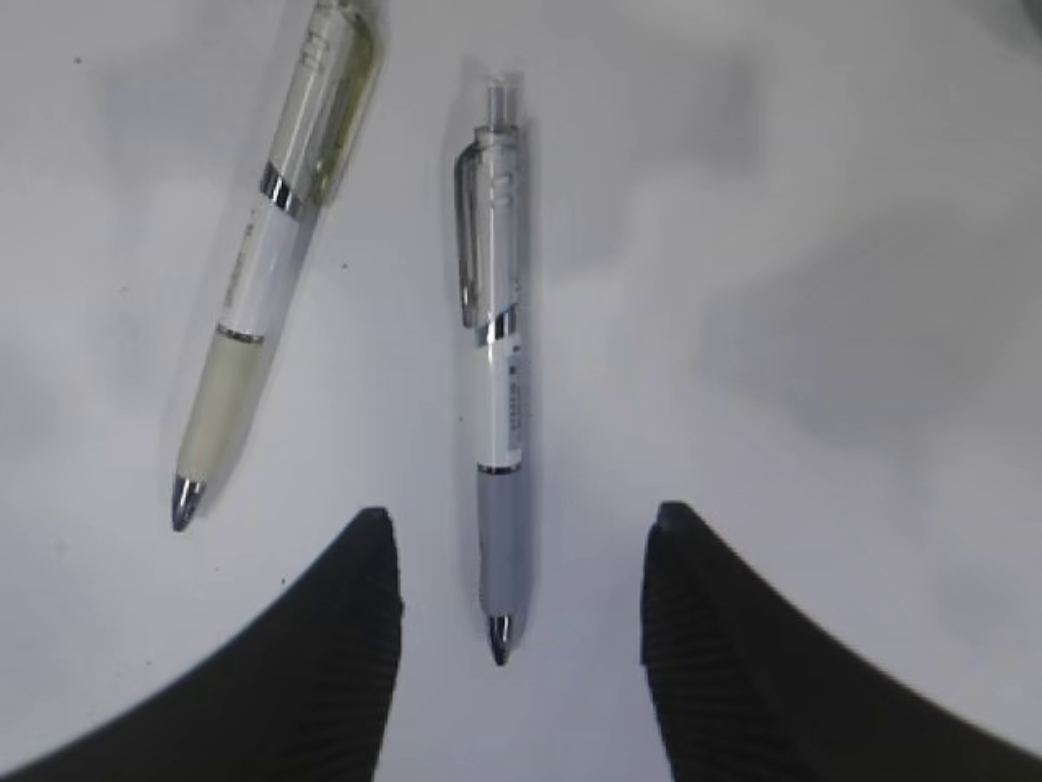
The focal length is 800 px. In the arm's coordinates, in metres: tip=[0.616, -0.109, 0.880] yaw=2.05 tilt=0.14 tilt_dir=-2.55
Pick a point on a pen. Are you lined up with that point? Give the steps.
Pen: at (485, 166)
Going straight down, the gripper lands at: (515, 371)
Offset right in the image: about -0.007 m
Offset up in the image: about 0.049 m
Image right, in the arm's axes = (cos(yaw), sin(yaw)) = (cos(2.05), sin(2.05)) = (-0.461, 0.887)
Image up, in the arm's axes = (-sin(yaw), cos(yaw)) = (-0.887, -0.461)
Move = offset right * image right + offset up * image up = -0.007 * (-0.461, 0.887) + 0.049 * (-0.887, -0.461) = (-0.040, -0.029) m
Target = tip + move = (0.616, -0.109) + (-0.040, -0.029) = (0.576, -0.138) m
Length of the move = sqrt((-0.040)^2 + (-0.029)^2) = 0.049 m
Lined up (within 0.02 m)? 0.049 >= 0.02, so no
